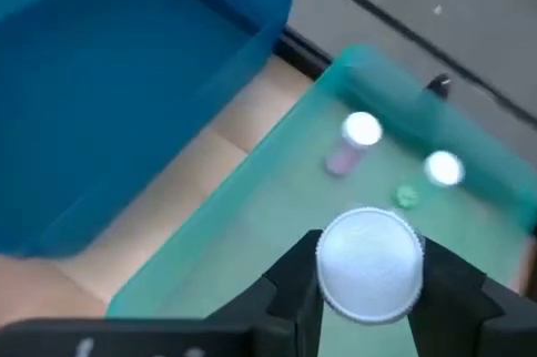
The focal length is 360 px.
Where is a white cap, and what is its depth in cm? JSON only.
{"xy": [368, 245], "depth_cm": 8.3}
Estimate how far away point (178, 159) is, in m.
0.276
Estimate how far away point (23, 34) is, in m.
0.277
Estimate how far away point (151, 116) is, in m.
0.283
